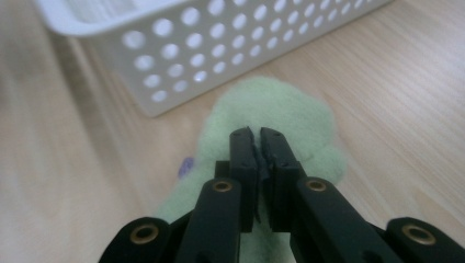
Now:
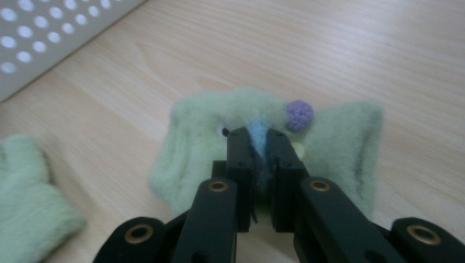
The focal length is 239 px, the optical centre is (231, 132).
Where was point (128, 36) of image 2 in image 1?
[312, 78]
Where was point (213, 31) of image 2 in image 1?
[431, 114]
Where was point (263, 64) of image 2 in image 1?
out of view
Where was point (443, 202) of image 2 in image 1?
out of view
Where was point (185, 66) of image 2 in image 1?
[395, 159]
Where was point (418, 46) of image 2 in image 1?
out of view
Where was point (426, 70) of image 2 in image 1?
out of view
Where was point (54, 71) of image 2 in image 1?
[215, 96]
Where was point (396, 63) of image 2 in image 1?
out of view
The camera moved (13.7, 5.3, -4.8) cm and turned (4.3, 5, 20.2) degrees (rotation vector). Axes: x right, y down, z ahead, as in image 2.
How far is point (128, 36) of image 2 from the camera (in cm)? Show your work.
Same point in image 1: (312, 78)
Lens distortion: small
Without the rotation = (312, 78) rotated by (-4.3, -5, -20.2) degrees = (269, 77)
Parallax in x = 269 − 128 = 141 px
Pixels from centre = 269 − 231 = 38 px
Depth = (focal length × move right − pixels from centre × move ahead) / parallax = (239 × 13.7 − 38 × (-4.8)) / 141 = (3274.3 − (-182.4)) / 141 = 3456.7 / 141 = 24.5 cm
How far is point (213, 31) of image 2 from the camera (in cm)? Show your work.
Same point in image 1: (431, 114)
Lens distortion: small
Without the rotation = (431, 114) rotated by (-4.3, -5, -20.2) degrees = (382, 73)
Parallax in x = 382 − 213 = 169 px
Pixels from centre = 382 − 231 = 151 px
Depth = (focal length × move right − pixels from centre × move ahead) / parallax = (239 × 13.7 − 151 × (-4.8)) / 169 = (3274.3 − (-724.8)) / 169 = 3999.1 / 169 = 23.7 cm
